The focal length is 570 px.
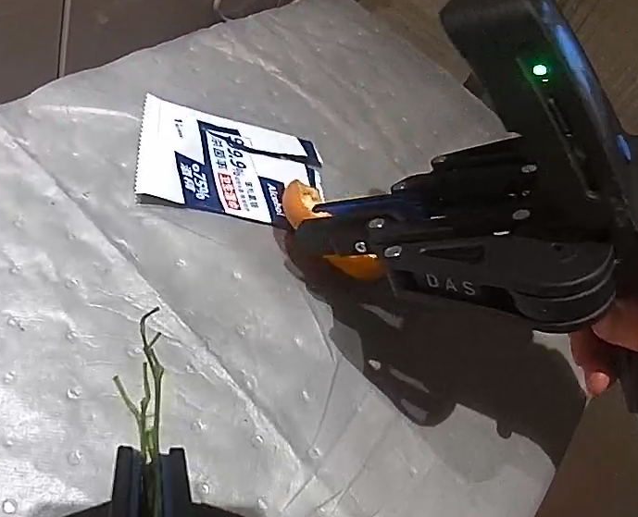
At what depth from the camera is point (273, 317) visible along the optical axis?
0.28 meters

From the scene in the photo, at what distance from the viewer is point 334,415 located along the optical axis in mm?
268

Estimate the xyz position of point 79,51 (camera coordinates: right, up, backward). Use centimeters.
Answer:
(-18.8, 18.0, -42.7)

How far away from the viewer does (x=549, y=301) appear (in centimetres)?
17.1

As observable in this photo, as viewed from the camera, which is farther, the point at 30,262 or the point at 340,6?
the point at 340,6

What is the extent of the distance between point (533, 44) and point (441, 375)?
0.21 m

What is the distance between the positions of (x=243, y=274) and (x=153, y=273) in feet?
0.15

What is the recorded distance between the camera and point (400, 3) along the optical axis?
0.60m

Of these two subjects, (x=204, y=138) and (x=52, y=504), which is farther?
(x=204, y=138)

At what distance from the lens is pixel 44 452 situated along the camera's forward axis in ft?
0.66

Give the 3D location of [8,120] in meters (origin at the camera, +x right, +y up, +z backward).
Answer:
(-0.172, 0.085, -0.288)

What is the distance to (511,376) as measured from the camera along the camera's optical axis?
335 millimetres

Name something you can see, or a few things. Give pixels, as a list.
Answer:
- green stem (152,381)

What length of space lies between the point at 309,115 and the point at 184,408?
0.23 m

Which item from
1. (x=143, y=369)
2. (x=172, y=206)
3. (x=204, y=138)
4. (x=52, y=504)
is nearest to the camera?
(x=52, y=504)

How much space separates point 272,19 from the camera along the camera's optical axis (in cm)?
45.2

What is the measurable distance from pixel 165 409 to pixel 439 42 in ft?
1.69

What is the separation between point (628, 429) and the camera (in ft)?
2.10
